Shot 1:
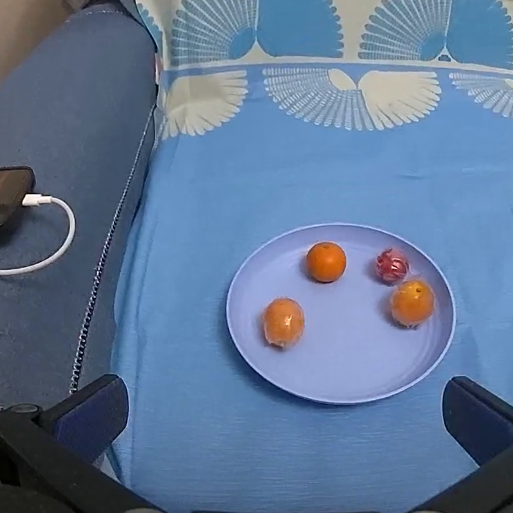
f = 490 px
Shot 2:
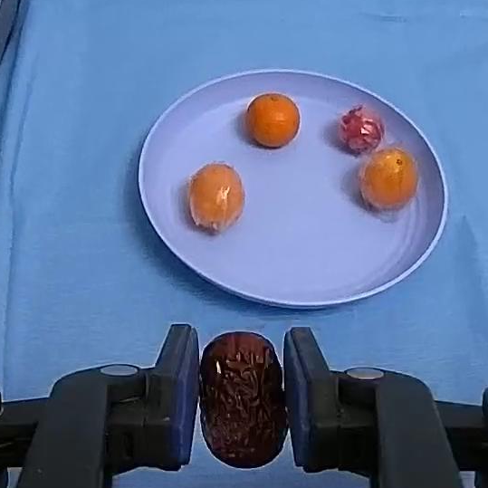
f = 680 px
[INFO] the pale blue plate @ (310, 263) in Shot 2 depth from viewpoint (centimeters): 41.1
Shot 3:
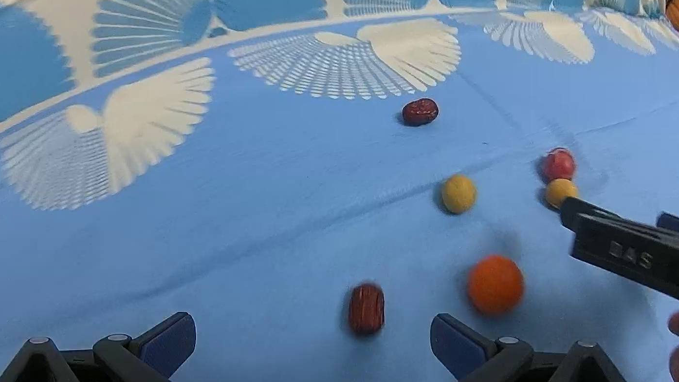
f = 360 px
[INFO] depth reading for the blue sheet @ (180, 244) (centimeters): 24.7
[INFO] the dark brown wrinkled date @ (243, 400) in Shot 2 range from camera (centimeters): 12.8
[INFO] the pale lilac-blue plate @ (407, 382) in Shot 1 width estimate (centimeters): 20.0
